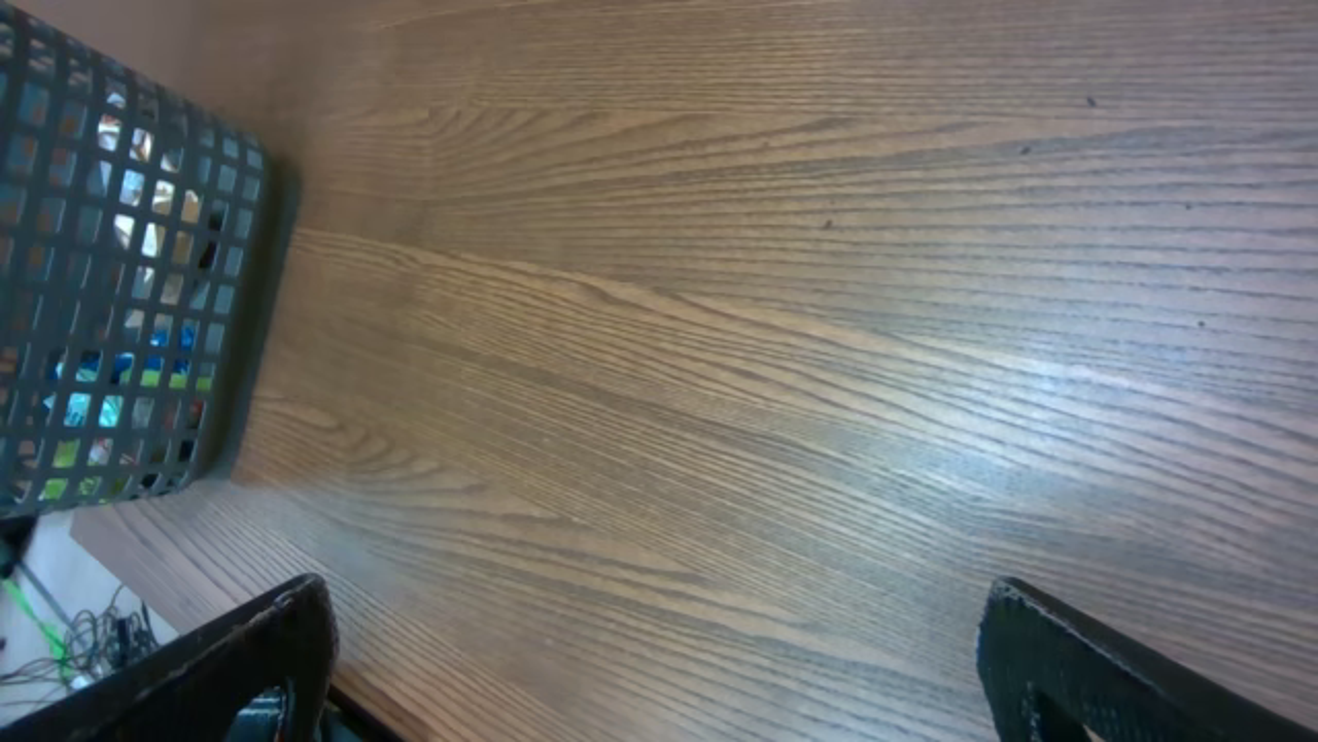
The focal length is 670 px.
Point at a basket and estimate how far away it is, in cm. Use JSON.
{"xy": [134, 182], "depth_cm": 53.3}
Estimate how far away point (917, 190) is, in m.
0.367
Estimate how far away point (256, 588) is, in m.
0.622
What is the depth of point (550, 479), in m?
0.465
